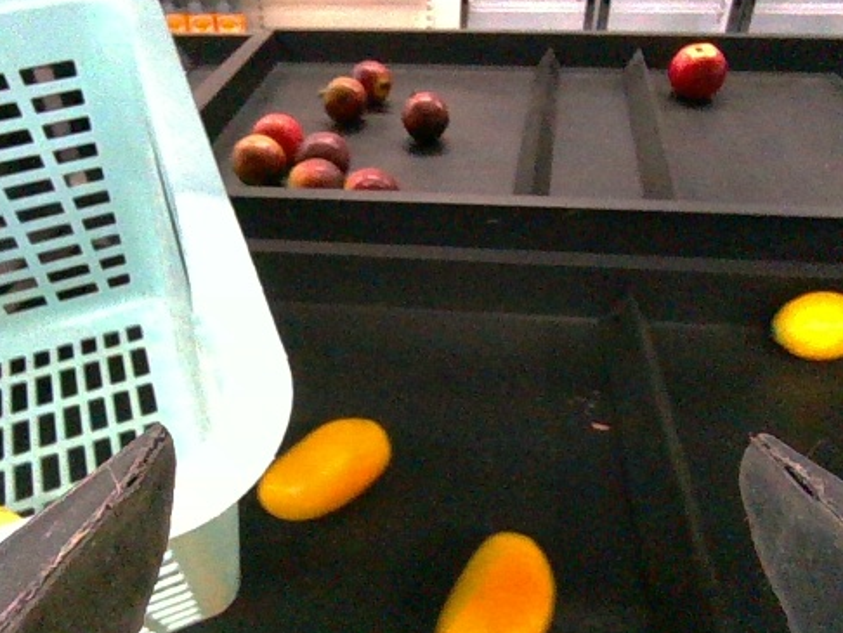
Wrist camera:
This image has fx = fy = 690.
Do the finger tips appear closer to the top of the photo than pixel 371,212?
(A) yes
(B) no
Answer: (B) no
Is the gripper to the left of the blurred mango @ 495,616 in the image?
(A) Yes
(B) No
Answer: (A) Yes
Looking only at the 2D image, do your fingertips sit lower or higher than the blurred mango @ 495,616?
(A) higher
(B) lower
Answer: (A) higher
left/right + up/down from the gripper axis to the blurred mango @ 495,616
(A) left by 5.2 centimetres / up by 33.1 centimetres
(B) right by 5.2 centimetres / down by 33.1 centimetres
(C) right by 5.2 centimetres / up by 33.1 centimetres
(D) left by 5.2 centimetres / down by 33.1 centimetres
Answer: (B) right by 5.2 centimetres / down by 33.1 centimetres
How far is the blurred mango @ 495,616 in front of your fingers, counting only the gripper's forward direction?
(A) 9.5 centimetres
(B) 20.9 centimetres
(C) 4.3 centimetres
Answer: (B) 20.9 centimetres
